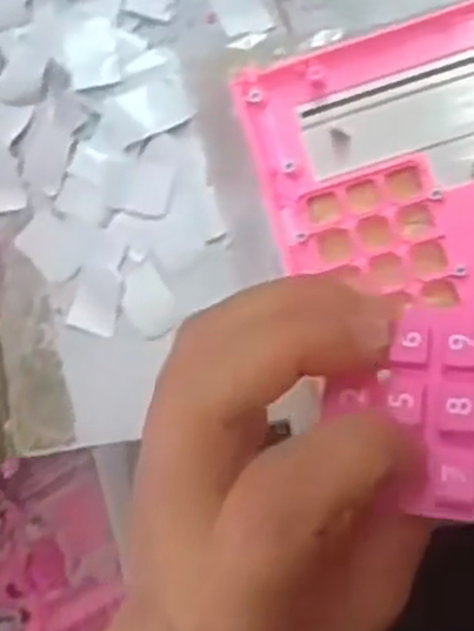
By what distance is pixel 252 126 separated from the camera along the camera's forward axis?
311 mm

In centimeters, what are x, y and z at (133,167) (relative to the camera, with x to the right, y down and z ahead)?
(-4.3, -6.2, 36.2)

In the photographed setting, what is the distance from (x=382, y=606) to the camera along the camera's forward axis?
0.236m

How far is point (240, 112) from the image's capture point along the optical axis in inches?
12.20

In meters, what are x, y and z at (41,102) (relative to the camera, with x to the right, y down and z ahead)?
(-0.083, -0.092, 0.371)

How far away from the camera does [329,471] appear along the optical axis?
0.619 feet

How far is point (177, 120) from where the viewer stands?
0.349 meters

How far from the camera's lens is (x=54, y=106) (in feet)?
1.205

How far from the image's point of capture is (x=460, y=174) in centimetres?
30.6

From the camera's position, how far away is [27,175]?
0.376 metres

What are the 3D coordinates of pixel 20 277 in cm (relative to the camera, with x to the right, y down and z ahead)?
(-9.1, -1.8, 38.3)

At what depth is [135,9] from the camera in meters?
0.352
